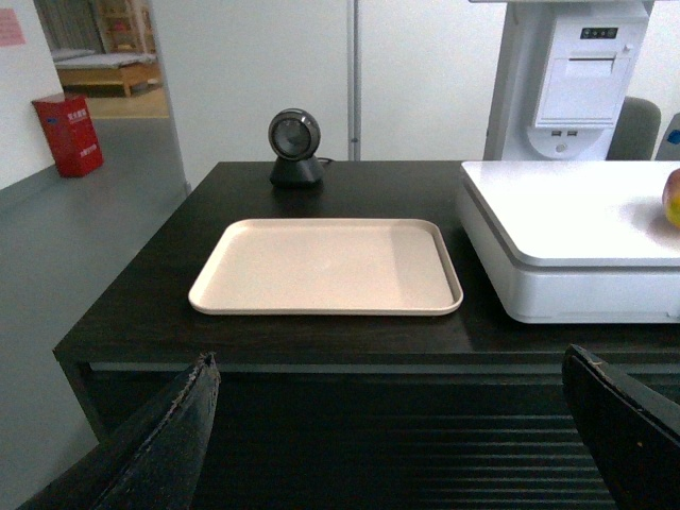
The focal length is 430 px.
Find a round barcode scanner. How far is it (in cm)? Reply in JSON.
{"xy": [293, 128], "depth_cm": 72.8}
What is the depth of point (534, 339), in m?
0.412
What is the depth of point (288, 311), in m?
0.441
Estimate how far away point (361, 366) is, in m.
0.411
